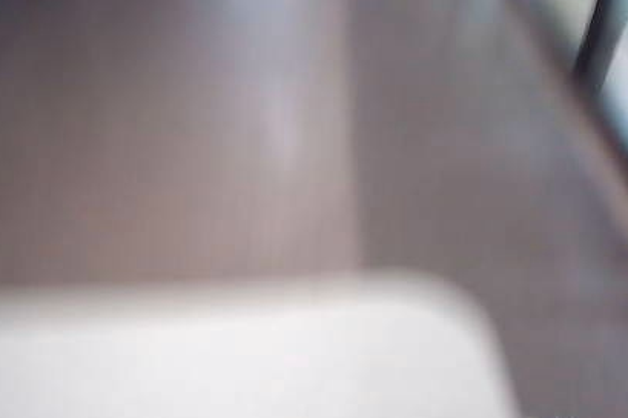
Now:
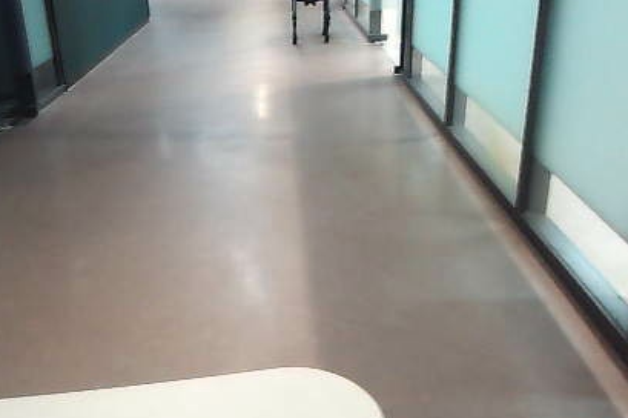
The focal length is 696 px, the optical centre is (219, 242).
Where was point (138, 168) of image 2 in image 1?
[172, 10]
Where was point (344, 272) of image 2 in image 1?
[387, 131]
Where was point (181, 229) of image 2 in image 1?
[218, 81]
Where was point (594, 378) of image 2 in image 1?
out of view
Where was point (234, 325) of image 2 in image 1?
[272, 185]
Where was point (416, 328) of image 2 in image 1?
[459, 192]
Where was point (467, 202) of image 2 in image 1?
[522, 53]
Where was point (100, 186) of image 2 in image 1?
[132, 31]
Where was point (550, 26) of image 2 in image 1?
out of view
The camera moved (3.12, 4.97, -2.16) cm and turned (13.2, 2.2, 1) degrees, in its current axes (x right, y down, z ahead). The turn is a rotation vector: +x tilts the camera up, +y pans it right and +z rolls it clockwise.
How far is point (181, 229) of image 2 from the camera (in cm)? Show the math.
Match in image 1: (218, 81)
Lens distortion: small
Corrected for the turn = (218, 81) rotated by (-13.2, -2.2, -1) degrees = (190, 244)
Parallax in y = 244 − 229 = 15 px
Pixels from centre = 244 − 242 = 2 px
Depth = (focal length × move down − pixels from centre × move ahead) ÷ parallax = (696 × 4.97 − 2 × (-2.16)) ÷ 15 = (3459.12 − (-4.32)) ÷ 15 = 3463.44 ÷ 15 = 230.9 cm
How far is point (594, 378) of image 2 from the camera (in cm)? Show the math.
Match in image 1: out of view, so can't triangulate
Depth ≈ 153.7 cm
